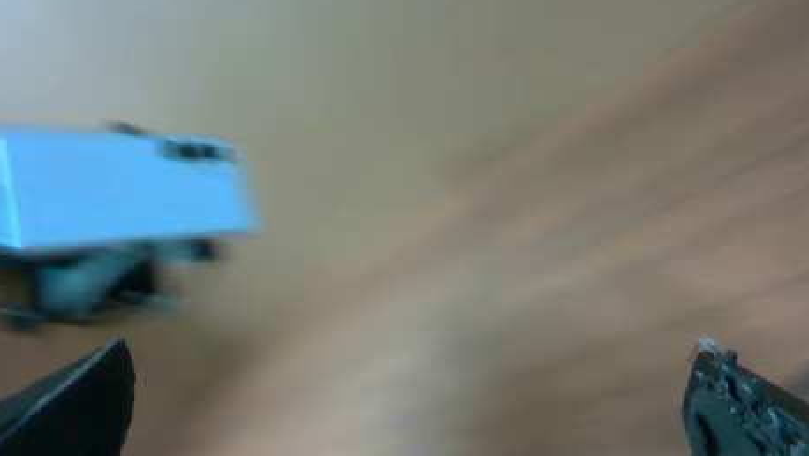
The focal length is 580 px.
Tell me whether the phone at (76, 191) is left or right of the end effector.
[A] left
[B] right
-> [A]
Robot, how far forward along the approach axis is the phone at (76, 191) from your fingertips?
[A] 20.3 cm
[B] 34.7 cm
[C] 100.9 cm
[D] 59.1 cm
-> [A]
